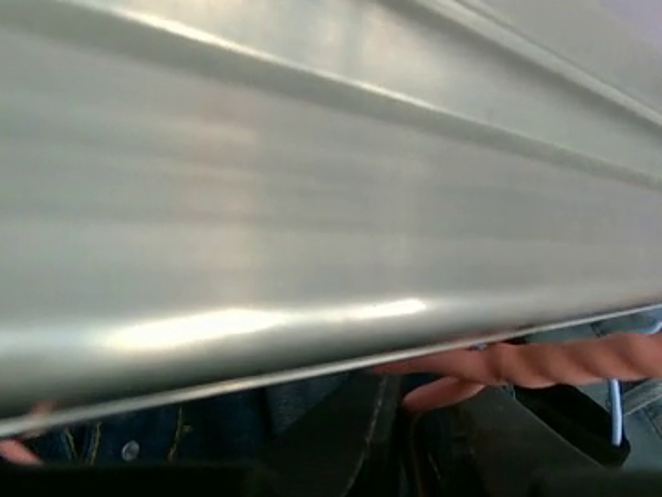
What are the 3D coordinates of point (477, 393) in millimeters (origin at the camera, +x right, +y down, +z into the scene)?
(22, 21, 103)

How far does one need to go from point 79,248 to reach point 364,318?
27 millimetres

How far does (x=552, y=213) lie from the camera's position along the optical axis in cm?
8.9

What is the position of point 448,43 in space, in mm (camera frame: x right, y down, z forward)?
(12, -22, 75)

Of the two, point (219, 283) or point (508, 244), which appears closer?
point (219, 283)

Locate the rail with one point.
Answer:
(213,173)

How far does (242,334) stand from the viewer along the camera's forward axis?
62 mm

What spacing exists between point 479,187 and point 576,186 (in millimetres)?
20

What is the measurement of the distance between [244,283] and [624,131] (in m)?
0.062

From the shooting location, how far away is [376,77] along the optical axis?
0.231 ft

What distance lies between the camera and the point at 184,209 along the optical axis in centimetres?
5.9

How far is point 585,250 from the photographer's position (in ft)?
0.304

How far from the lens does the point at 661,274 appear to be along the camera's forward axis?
0.105m

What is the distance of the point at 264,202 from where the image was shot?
0.209 ft

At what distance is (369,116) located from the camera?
71 millimetres

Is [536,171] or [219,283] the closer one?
[219,283]
